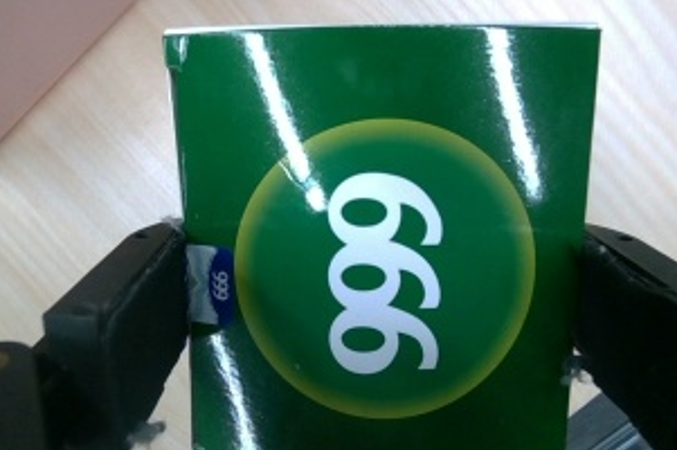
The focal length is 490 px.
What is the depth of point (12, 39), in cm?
18.7
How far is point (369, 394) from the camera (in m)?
0.092
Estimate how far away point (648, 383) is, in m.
0.071
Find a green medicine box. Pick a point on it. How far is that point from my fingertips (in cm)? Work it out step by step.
Where the fingertips would meet: at (368, 242), depth ~ 11.2 cm
Green medicine box: at (385, 142), depth ~ 8.5 cm
Ahead = object depth - fingertip depth = 8.5 - 11.2 = -2.7 cm
Right of the fingertips ~ 0.1 cm
Down from the fingertips ~ -1.9 cm
Total distance = sqrt(ahead**2 + right**2 + down**2) = sqrt((-2.7)**2 + 0.1**2 + (-1.9)**2) = 3.3 cm
